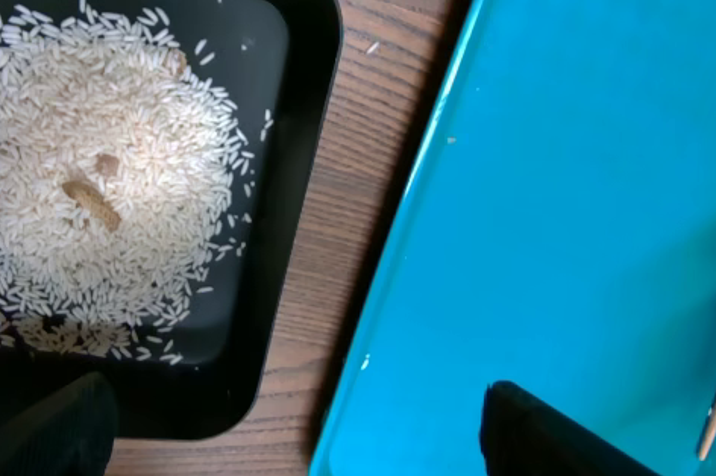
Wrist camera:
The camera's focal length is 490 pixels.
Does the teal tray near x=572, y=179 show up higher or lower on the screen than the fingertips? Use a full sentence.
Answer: In the image, the teal tray near x=572, y=179 appears higher than the fingertips.
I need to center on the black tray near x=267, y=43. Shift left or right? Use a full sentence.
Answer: With the gripper as reference, the black tray near x=267, y=43 sits to the left.
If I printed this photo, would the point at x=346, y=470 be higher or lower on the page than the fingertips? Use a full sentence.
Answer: The point at x=346, y=470 is lower in the photo.
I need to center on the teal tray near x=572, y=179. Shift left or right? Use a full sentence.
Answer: With the gripper as reference, the teal tray near x=572, y=179 sits to the right.
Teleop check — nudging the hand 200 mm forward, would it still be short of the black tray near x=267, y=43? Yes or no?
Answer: No
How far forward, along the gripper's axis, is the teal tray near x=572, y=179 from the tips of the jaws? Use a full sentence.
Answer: The axial distance from the jaws to the teal tray near x=572, y=179 is 16.5 cm.
